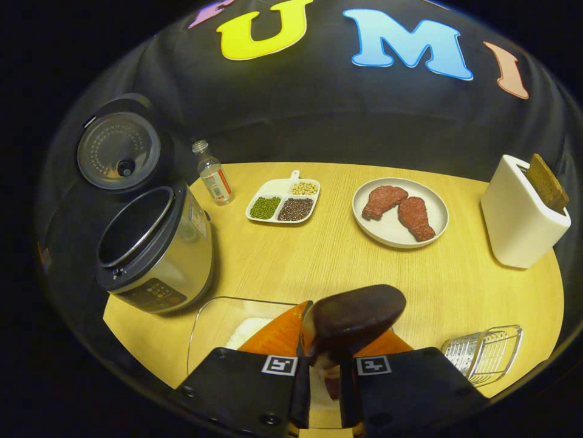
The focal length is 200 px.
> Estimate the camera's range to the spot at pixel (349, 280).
27.8 centimetres
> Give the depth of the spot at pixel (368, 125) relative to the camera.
46.6 centimetres
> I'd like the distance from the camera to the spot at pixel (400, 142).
46.6 centimetres
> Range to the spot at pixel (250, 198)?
50.5 centimetres
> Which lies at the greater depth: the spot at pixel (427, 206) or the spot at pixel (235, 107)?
the spot at pixel (235, 107)
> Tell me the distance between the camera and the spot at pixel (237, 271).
34.5 centimetres
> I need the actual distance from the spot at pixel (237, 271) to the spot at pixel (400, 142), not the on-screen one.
56.8 centimetres
